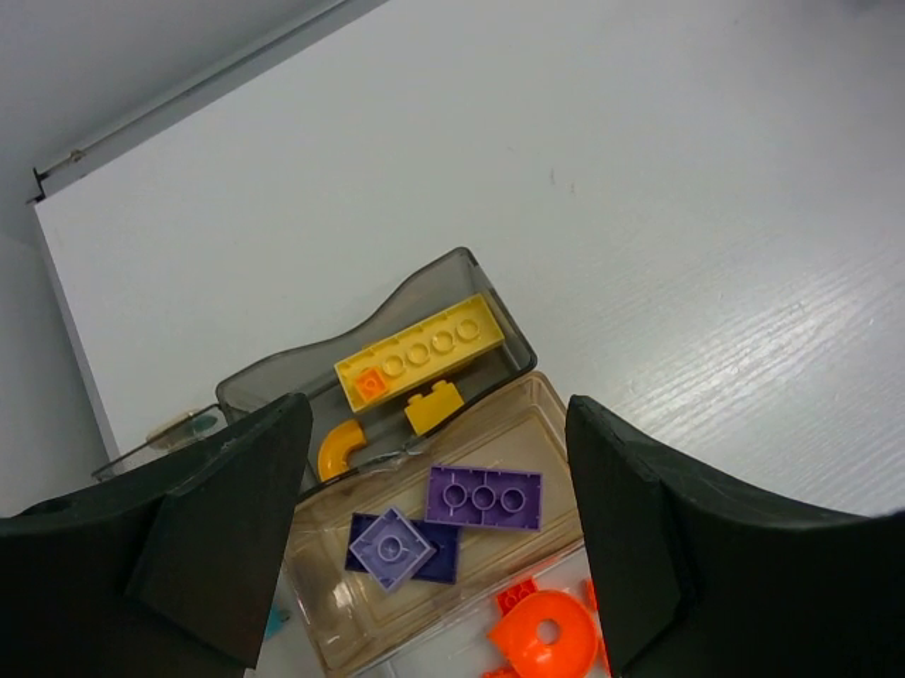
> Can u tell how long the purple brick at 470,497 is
0.062 m.
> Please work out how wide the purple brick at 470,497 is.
0.030 m.
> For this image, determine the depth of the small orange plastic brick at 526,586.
0.299 m.
